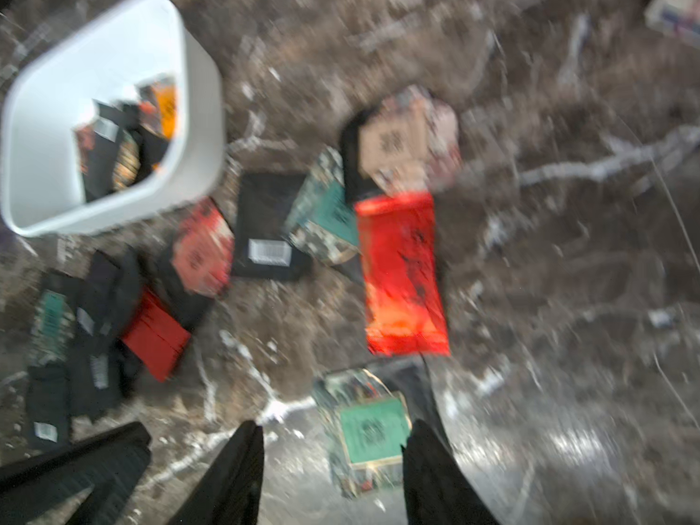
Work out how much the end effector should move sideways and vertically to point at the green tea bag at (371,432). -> right: 3 cm / down: 12 cm
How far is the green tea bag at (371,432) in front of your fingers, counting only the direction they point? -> 8 cm
